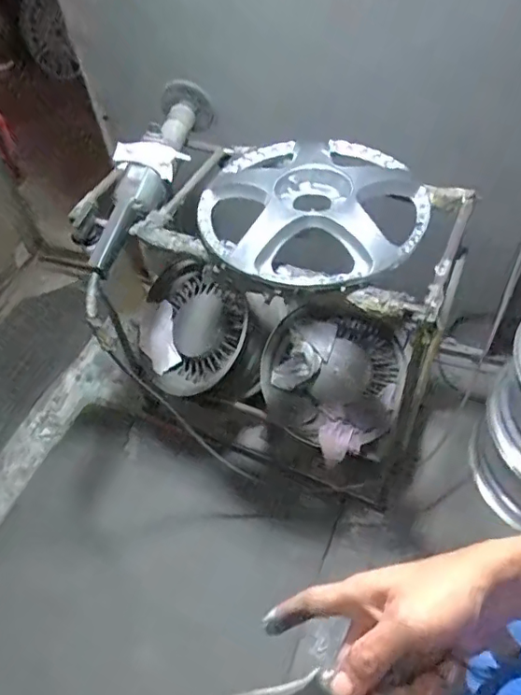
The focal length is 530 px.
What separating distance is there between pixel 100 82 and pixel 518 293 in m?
1.144

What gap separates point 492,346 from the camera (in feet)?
4.776

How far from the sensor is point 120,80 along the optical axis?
1265mm

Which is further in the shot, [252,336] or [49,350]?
[49,350]

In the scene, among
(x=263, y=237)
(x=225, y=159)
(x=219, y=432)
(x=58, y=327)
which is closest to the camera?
(x=263, y=237)

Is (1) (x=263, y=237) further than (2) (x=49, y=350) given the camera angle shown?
No

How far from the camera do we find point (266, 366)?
1.304 metres

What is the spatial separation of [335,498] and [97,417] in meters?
0.681

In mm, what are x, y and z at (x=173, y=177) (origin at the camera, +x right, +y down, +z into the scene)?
(-171, -334, 1041)

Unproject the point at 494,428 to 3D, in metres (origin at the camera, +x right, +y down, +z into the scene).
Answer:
(0.545, 0.188, 1.239)

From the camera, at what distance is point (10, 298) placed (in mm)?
1755

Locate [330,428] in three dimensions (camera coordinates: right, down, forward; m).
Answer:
(0.166, 0.190, 1.250)

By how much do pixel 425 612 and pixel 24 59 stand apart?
8.975 feet

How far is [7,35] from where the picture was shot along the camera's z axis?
2296mm

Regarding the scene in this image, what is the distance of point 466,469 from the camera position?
1.331 m

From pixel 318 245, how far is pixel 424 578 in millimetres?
668

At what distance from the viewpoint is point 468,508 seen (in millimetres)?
1313

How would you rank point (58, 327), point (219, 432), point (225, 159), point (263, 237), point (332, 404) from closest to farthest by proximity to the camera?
point (263, 237) < point (225, 159) < point (332, 404) < point (219, 432) < point (58, 327)

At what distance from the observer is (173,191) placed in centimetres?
105.2

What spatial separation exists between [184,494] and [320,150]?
90.2 cm

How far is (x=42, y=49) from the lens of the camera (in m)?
2.313

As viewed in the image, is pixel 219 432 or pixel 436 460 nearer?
pixel 436 460

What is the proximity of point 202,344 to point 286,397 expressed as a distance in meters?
0.248
